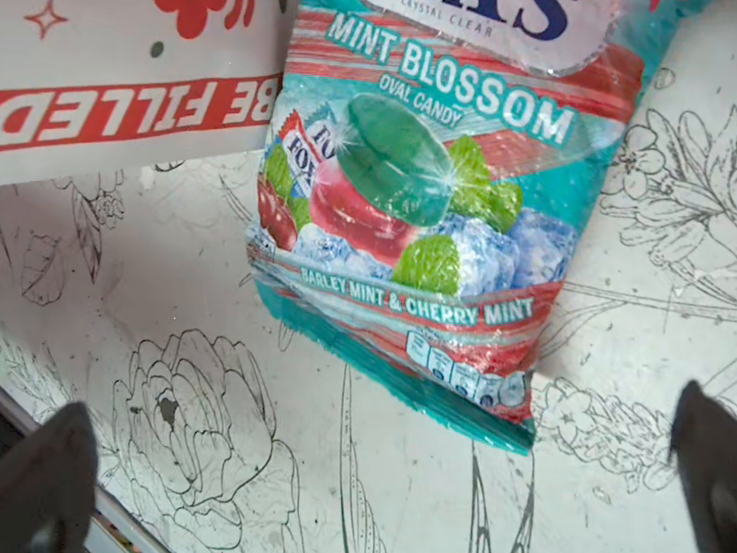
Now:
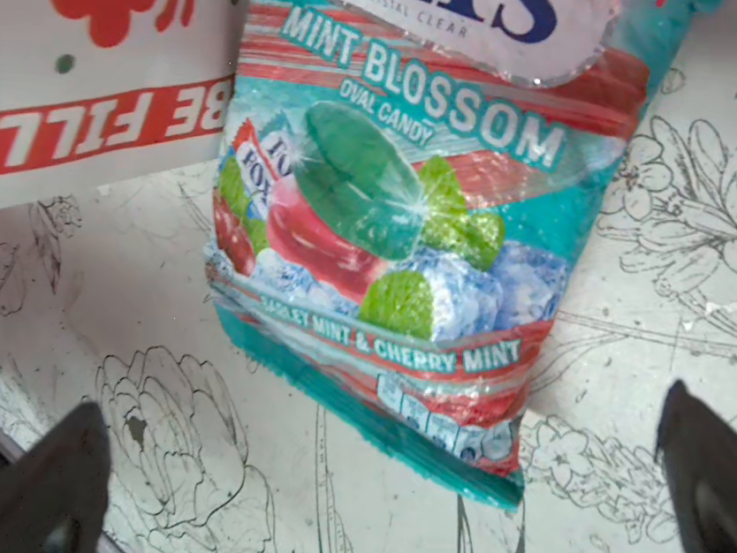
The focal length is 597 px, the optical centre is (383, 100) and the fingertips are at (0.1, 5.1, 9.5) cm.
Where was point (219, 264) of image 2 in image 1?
[261, 243]
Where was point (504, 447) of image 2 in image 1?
[517, 396]
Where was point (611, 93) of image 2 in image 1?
[612, 82]
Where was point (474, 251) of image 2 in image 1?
[496, 216]
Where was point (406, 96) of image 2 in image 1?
[438, 86]
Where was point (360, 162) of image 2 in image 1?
[397, 143]
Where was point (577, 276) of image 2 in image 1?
[583, 248]
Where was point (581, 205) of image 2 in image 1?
[587, 178]
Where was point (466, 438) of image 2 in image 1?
[485, 386]
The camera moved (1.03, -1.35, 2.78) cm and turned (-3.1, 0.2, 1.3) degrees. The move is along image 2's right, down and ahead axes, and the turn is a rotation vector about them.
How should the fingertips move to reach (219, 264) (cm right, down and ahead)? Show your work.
Same point in image 1: (261, 243)
Lens distortion: small
Without the rotation = (261, 243) rotated by (3.1, -0.2, -1.3) degrees = (263, 212)
Parallax in y = 212 - 264 = -52 px
Pixels from centre = 212 - 100 = 112 px
Depth = (focal length * move down - pixels from centre * move ahead) / parallax = (597 * (-1.35) - 112 * 2.78) / (-52) = (-805.95 - 311.36) / (-52) = -1117.31 / (-52) = 21.5 cm
Right of the camera: about -5.9 cm
Down from the camera: about 5.5 cm
From the fingertips = (right, down, depth) - fingertips = (-5.9, 5.5, 21.5) - (0.1, 5.1, 9.5) = (-6.0, 0.4, 12.0) cm
Between the fingers? no
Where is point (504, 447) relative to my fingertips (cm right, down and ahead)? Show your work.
Same point in image 1: (517, 396)
Lens distortion: small
Without the rotation = (517, 396) rotated by (3.1, -0.2, -1.3) degrees = (518, 354)
Parallax in y = 354 - 447 = -93 px
Pixels from centre = 354 - 100 = 254 px
Depth = (focal length * move down - pixels from centre * move ahead) / parallax = (597 * (-1.35) - 254 * 2.78) / (-93) = (-805.95 - 706.12) / (-93) = -1512.07 / (-93) = 16.3 cm
Right of the camera: about 3.3 cm
Down from the camera: about 8.9 cm
From the fingertips = (right, down, depth) - fingertips = (3.3, 8.9, 16.3) - (0.1, 5.1, 9.5) = (3.2, 3.8, 6.8) cm
Between the fingers? no
